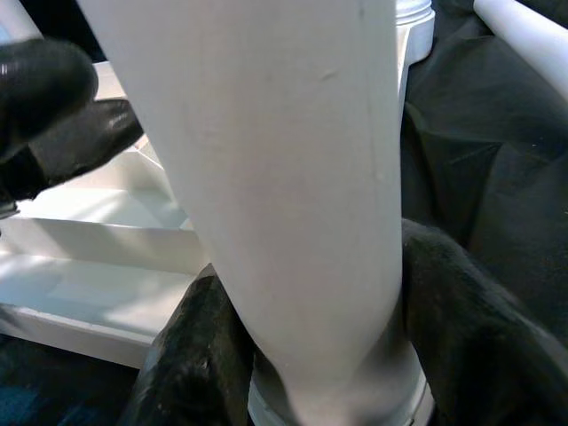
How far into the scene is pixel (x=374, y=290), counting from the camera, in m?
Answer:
0.063 m
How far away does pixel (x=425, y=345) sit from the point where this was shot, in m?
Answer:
0.064 m
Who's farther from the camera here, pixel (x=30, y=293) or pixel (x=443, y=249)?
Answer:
Pixel (x=30, y=293)
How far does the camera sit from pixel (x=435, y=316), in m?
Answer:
0.061 m
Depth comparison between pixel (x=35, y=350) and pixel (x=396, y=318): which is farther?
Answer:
Pixel (x=35, y=350)
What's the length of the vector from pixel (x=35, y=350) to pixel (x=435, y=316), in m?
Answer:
0.185 m
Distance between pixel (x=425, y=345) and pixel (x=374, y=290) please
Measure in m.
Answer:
0.014 m
